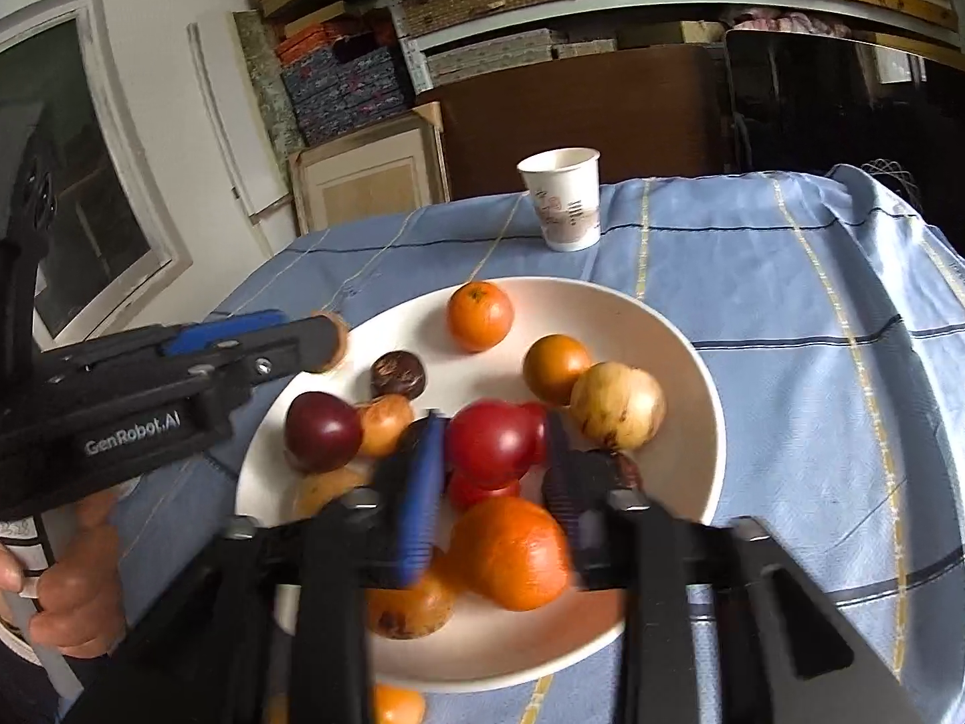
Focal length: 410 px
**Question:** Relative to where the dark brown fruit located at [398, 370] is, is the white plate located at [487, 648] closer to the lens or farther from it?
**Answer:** closer

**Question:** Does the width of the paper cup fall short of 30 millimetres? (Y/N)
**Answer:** N

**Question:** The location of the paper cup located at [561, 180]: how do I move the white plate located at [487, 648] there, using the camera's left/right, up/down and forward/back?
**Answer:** right: 59 millimetres; up: 240 millimetres; forward: 217 millimetres

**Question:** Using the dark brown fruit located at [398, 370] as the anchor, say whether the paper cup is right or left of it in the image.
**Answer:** right

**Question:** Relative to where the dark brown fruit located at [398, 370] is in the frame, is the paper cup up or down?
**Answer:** up

